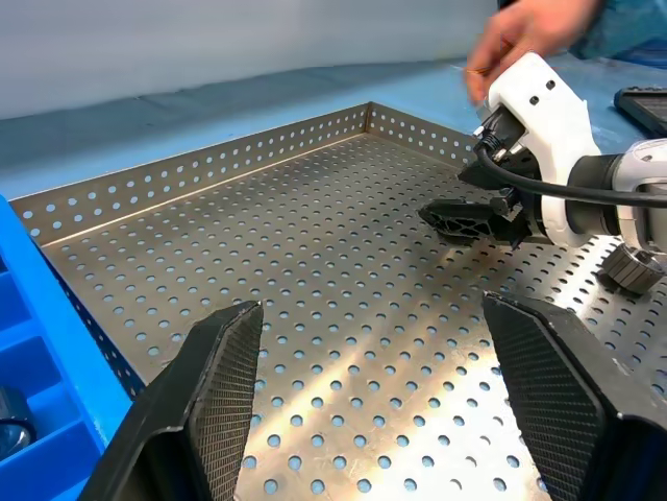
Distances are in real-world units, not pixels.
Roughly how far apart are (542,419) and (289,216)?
0.974 feet

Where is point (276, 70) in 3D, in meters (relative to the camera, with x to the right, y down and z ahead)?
(-0.102, -0.325, 0.719)

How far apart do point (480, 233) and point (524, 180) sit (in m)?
0.085

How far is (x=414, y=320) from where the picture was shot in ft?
0.867

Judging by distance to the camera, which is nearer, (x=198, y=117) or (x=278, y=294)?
(x=278, y=294)

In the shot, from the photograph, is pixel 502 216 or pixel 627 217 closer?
pixel 627 217

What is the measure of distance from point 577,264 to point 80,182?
39.1 cm

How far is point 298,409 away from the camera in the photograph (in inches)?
8.15

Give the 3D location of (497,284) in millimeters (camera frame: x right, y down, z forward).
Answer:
(118, 22, 298)

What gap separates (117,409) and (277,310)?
132 mm

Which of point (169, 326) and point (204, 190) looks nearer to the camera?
point (169, 326)

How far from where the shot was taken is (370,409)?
0.689 feet

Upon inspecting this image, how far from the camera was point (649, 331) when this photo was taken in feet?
0.886

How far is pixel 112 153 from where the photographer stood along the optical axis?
42.9 cm

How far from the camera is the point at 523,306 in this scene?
0.088 m

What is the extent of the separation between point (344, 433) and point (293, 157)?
12.71 inches

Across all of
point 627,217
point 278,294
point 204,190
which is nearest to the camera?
point 627,217

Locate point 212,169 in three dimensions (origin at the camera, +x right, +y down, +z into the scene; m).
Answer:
(-0.115, -0.079, 0.383)

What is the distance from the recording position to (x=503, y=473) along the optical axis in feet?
0.617

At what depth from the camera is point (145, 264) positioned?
0.292m

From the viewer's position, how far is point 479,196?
0.408 m

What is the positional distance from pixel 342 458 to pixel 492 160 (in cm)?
18.7

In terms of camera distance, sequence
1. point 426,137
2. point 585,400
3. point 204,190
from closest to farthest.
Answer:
point 585,400, point 204,190, point 426,137
